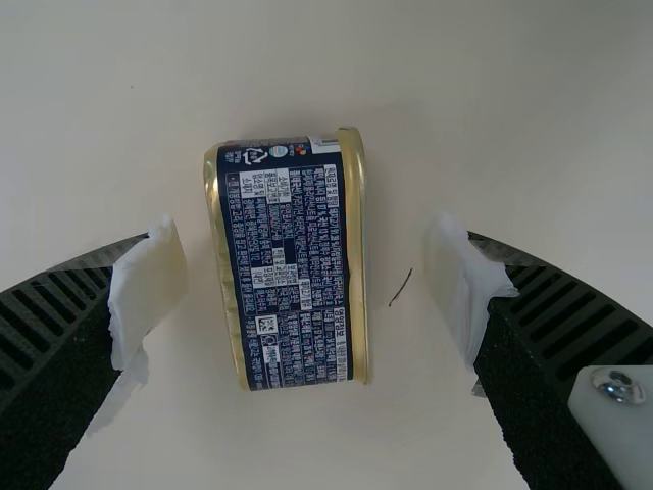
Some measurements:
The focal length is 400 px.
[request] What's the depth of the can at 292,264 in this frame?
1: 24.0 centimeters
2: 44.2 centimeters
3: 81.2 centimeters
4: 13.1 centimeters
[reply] 4: 13.1 centimeters
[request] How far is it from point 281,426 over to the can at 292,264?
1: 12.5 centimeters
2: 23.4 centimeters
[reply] 1: 12.5 centimeters
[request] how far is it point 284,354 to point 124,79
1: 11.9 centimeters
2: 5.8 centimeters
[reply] 1: 11.9 centimeters
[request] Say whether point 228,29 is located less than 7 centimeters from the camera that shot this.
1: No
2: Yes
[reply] 1: No
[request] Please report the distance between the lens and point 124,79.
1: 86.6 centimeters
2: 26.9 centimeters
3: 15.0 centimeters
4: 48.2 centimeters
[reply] 3: 15.0 centimeters
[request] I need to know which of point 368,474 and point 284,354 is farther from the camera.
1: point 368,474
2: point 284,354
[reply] 1: point 368,474
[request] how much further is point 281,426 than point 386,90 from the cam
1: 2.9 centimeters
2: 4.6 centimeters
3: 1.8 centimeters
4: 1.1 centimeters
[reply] 2: 4.6 centimeters
